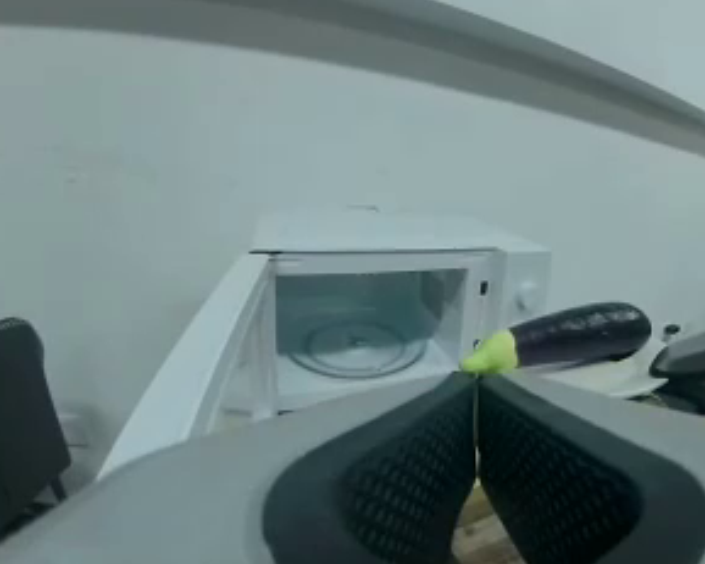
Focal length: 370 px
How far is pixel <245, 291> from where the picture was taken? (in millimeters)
360 millimeters.

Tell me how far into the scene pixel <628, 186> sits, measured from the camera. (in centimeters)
109 centimeters.

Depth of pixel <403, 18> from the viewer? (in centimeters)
77 centimeters.

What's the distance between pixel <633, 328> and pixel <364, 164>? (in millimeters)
762 millimeters.

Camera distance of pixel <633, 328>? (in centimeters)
23 centimeters.

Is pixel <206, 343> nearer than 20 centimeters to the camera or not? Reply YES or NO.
NO.

